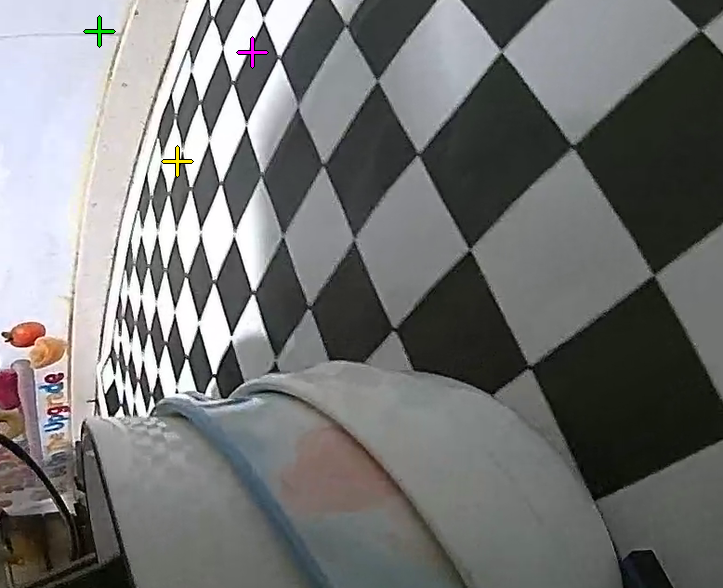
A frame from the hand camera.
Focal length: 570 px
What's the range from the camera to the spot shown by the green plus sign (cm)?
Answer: Approximately 37.8 centimetres.
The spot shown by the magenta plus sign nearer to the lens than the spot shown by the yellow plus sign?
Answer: Yes
